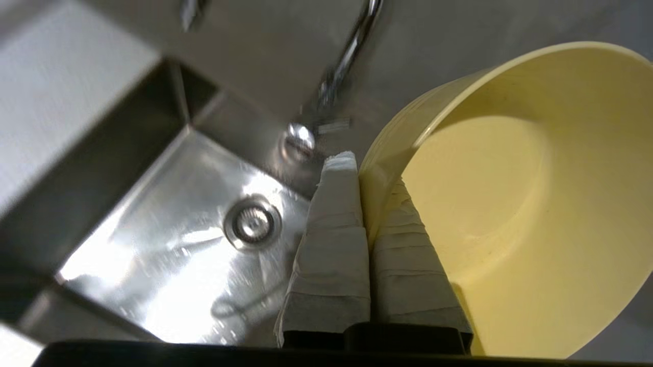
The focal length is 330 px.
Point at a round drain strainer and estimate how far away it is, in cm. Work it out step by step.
Pixel: (252, 219)
Endpoints: (226, 236), (277, 211)
Span in the image = √((277 − 226)² + (236 − 211)²) = 57 px
True span ≈ 11.7 cm
Depth = focal length × true span ÷ span in the image = 330 × 11.7 ÷ 57 = 67.7 cm
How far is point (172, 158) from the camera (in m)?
0.70
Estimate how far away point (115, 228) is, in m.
0.63
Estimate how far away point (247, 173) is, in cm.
73.4
